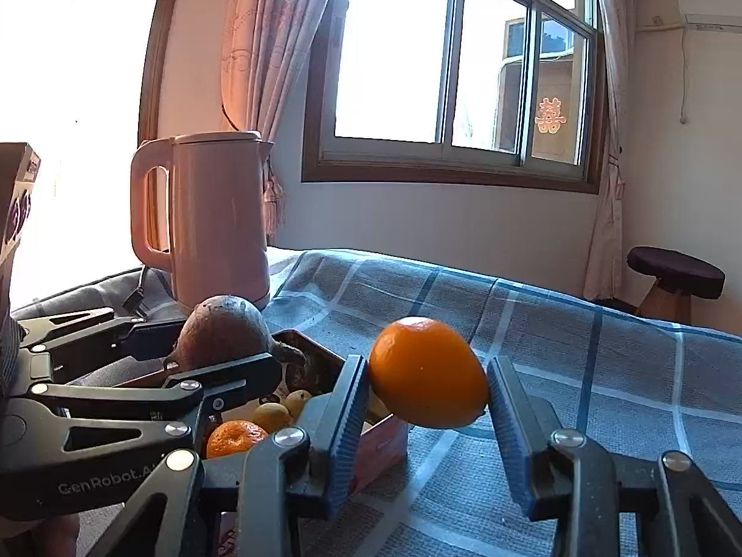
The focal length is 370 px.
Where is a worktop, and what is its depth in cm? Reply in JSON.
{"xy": [633, 397], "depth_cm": 32.4}
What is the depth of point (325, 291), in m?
0.48
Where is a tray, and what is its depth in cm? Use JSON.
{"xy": [323, 367], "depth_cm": 30.4}
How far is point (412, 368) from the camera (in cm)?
10.8
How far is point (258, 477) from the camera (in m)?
0.06
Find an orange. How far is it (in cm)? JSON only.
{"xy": [429, 372], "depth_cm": 10.8}
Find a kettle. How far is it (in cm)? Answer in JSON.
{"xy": [211, 214], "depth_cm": 39.7}
